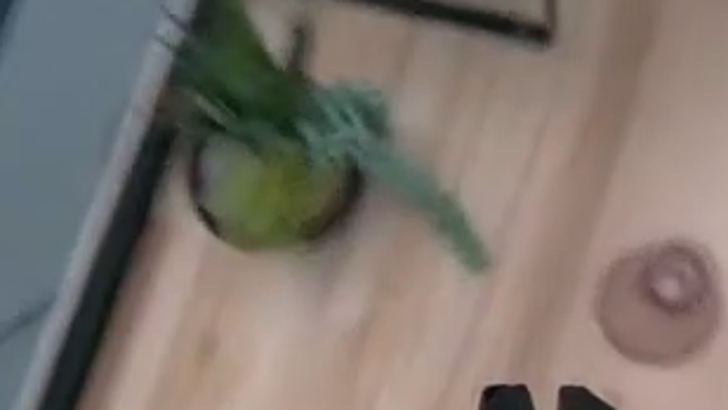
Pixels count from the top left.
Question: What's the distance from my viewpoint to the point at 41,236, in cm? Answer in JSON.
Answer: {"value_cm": 156.1}

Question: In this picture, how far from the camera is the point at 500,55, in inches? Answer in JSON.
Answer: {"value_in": 19.1}

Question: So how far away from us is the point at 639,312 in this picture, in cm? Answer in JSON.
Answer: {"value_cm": 41.6}

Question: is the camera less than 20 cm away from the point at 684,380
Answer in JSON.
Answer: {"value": false}

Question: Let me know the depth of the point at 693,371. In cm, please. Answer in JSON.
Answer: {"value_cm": 40.0}

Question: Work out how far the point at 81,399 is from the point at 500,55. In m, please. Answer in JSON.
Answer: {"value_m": 0.340}

